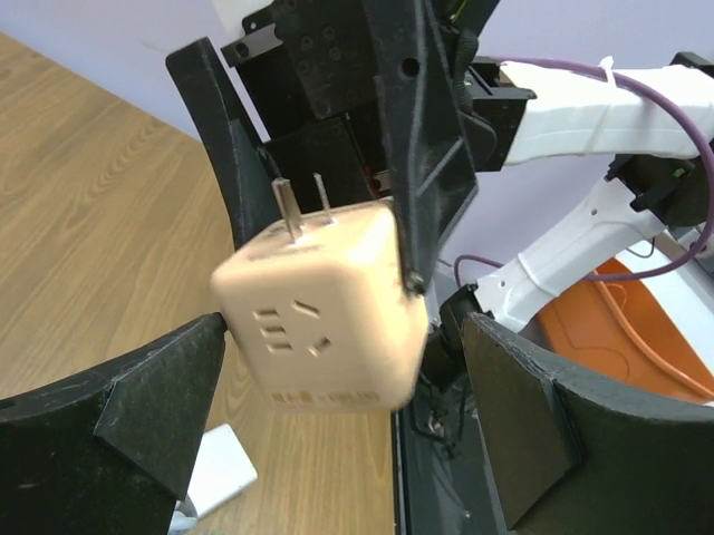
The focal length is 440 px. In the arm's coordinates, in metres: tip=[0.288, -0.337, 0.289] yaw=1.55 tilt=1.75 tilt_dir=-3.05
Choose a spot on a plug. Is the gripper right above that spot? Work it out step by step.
Plug: at (328, 329)
Going straight down, the gripper lands at: (343, 321)
Error right in the picture ~ -0.008 m
Error up in the picture ~ -0.012 m
Picture right, in the arm's axes = (cos(yaw), sin(yaw)) = (cos(1.55), sin(1.55)) = (0.021, 1.000)
Picture up, in the arm's axes = (-sin(yaw), cos(yaw)) = (-1.000, 0.021)
Move = error right * picture right + error up * picture up = -0.008 * (0.021, 1.000) + (-0.012) * (-1.000, 0.021) = (0.012, -0.008) m
New position = tip + move = (0.288, -0.337) + (0.012, -0.008) = (0.300, -0.345) m
Distance to move = sqrt(0.012**2 + (-0.008)**2) = 0.014 m
Lined up (within 0.02 m)? 0.014 < 0.02, so yes
